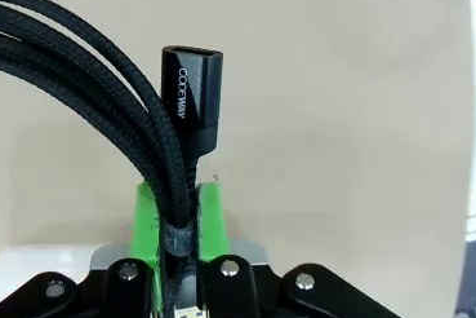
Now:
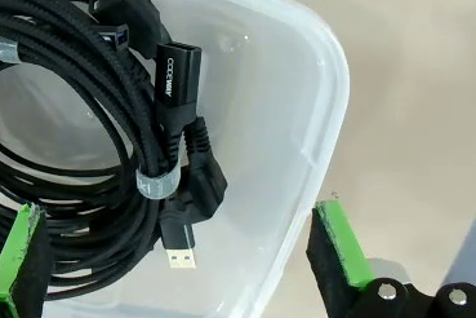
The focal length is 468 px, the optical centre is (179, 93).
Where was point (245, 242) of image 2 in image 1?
out of view
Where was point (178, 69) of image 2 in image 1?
moved
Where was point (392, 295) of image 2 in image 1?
on the gripper
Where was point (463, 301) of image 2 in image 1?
on the gripper
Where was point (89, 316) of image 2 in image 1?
out of view
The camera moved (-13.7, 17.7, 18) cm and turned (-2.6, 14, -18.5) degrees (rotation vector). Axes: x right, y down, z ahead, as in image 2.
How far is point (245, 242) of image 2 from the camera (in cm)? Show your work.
Match in image 1: out of view, so can't triangulate
Depth by eye ≈ 34.7 cm
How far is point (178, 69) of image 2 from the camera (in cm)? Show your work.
Match in image 1: it moved, so can't triangulate
Depth by eye ≈ 20.1 cm
